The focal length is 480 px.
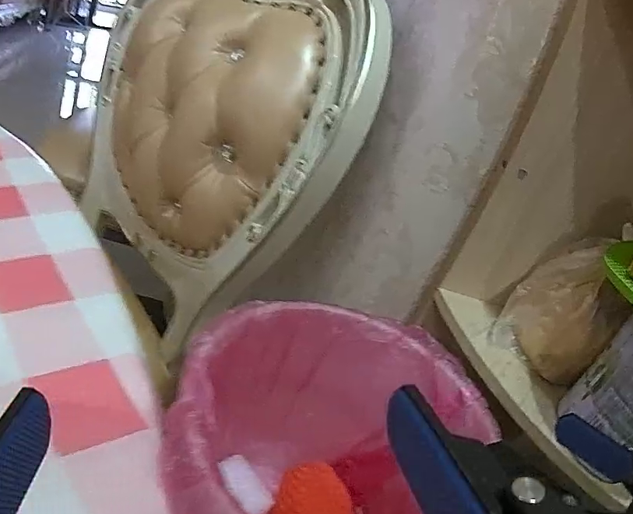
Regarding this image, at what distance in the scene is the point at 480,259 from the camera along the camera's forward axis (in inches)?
17.76

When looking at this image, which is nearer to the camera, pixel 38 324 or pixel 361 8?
pixel 38 324

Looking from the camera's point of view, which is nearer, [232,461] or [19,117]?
[232,461]

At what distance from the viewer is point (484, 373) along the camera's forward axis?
38.7cm

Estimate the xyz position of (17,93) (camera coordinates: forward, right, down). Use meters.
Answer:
(2.588, -1.924, -1.119)

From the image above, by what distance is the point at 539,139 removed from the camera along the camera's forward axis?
389 mm

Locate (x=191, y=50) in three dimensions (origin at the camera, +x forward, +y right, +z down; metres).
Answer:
(0.582, -0.156, -0.277)

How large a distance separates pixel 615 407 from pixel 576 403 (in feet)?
0.141

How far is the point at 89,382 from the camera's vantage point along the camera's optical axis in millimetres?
255

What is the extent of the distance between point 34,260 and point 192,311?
1.083 feet

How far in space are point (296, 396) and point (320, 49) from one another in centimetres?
37.6

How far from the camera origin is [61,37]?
4.033 meters

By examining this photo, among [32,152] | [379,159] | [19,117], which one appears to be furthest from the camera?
[19,117]

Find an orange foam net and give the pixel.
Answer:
(311, 513)

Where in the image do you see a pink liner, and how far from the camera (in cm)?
[299, 344], 39.7 cm

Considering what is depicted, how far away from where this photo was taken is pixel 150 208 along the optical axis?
26.76 inches

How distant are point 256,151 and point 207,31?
19.3 centimetres

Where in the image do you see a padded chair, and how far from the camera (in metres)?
[221,106], 0.552 metres

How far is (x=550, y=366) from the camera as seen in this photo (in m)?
0.395

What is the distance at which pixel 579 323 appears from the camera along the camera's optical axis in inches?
14.78
